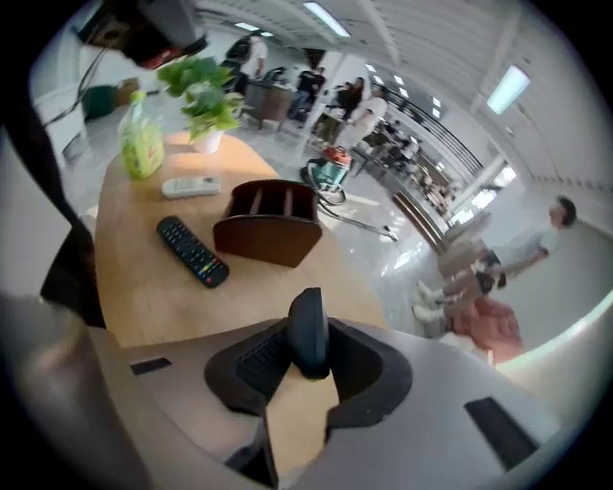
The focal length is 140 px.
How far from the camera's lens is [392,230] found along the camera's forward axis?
5.964 ft

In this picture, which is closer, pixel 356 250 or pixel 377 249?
pixel 356 250

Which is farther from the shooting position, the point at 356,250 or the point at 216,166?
the point at 356,250

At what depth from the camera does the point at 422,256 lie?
74.46 inches

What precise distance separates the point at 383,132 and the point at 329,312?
14.006ft

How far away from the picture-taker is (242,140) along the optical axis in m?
1.515

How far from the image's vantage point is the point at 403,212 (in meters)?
2.639

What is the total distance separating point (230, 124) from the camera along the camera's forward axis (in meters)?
0.276

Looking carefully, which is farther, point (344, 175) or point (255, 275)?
point (344, 175)

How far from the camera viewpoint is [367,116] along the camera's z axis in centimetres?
155.7

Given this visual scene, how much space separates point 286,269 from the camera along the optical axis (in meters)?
0.275

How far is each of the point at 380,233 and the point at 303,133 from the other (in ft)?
9.637

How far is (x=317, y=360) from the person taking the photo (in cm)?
7.4

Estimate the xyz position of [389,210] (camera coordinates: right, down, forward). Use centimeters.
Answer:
(138.8, -62.4, 224.9)

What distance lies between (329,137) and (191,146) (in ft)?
8.866

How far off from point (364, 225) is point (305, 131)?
3.165m

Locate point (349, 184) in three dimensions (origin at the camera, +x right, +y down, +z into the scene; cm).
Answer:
(61.6, -93.8, 203.5)

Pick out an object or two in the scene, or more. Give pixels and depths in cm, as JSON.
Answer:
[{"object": "dark remote control", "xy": [192, 252], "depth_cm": 19.4}]
